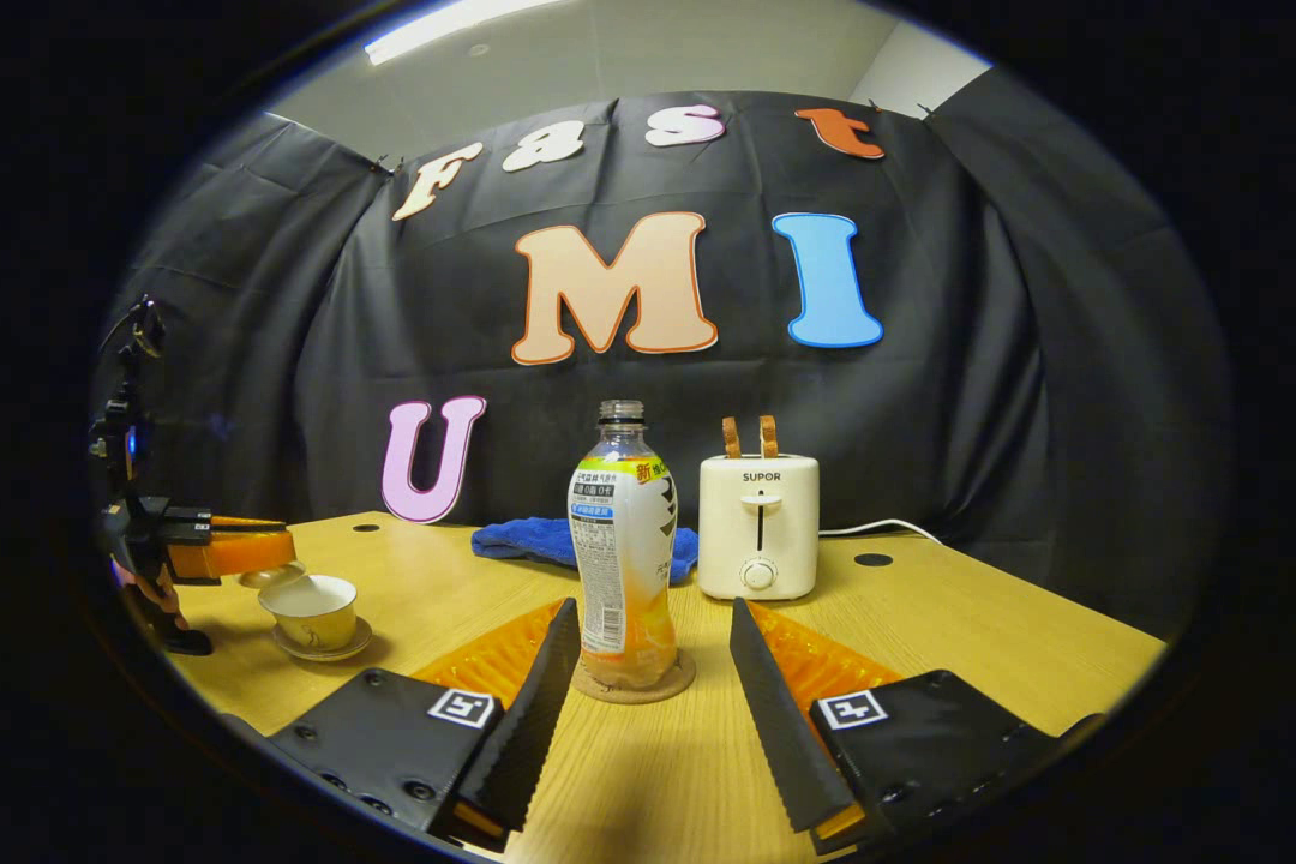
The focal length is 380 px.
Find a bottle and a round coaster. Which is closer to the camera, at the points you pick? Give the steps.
Bottle: pixel (623, 508), depth ≈ 19.2 cm
Round coaster: pixel (677, 679), depth ≈ 22.4 cm
Compare the depths: 19.2 < 22.4
Answer: bottle
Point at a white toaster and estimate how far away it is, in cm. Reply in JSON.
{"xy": [756, 565], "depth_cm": 34.3}
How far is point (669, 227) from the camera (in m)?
0.632
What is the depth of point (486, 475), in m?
0.703
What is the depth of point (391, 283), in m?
0.769
